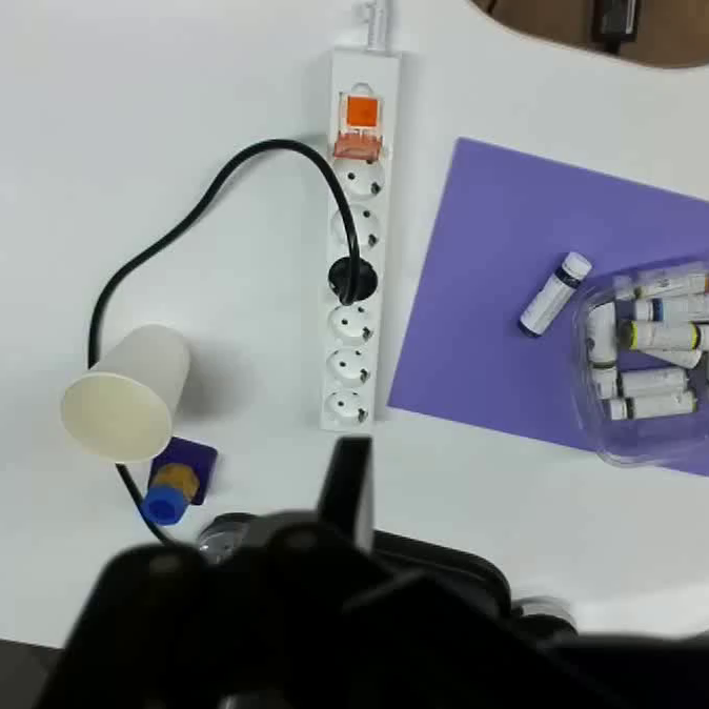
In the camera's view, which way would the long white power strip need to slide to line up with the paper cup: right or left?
left
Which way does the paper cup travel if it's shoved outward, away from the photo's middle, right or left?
left
